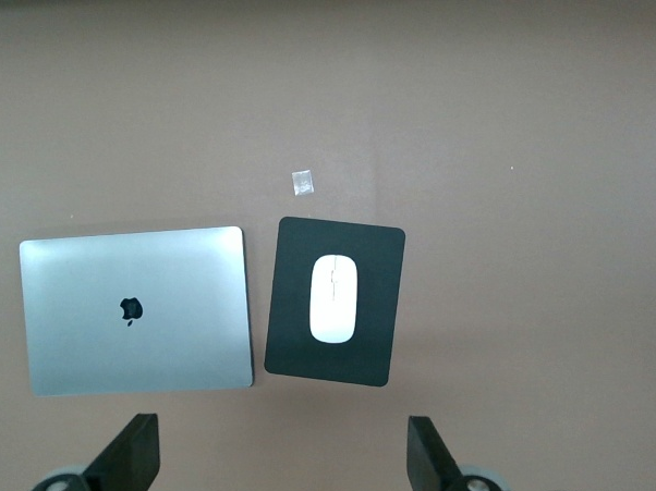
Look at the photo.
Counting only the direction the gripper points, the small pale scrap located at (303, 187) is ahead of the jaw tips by 39.5cm.
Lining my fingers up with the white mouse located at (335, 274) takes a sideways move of 4.0cm to the right.
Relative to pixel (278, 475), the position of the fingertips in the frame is higher.
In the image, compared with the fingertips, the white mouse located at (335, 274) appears higher.
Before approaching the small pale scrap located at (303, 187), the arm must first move 0.0cm to the right and 12.9cm up.
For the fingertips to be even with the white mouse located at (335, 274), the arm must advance 37.3cm.
